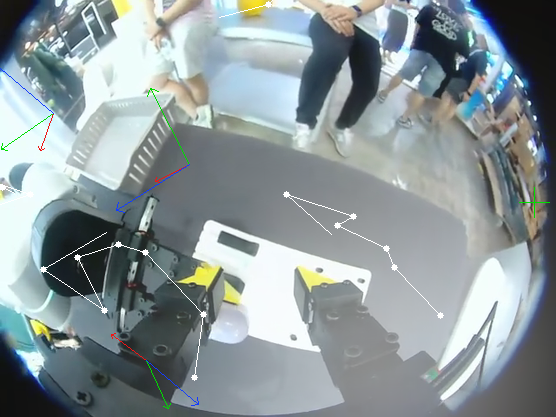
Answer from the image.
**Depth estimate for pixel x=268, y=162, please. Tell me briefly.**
Somewhere near 33.0cm.

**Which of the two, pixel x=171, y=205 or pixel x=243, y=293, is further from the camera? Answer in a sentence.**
That would be pixel x=171, y=205.

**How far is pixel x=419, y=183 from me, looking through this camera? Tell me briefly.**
Close to 103.1cm.

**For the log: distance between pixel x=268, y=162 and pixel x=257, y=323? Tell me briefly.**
Straight line: 27.6cm.

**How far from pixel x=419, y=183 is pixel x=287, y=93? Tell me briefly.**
About 126.7cm.

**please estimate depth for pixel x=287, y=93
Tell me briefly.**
About 130.8cm.

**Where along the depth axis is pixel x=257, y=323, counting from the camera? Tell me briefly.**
Close to 24.2cm.

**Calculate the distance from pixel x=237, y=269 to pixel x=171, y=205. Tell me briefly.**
roughly 16.7cm

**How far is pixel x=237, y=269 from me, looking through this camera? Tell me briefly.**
Close to 27.0cm.

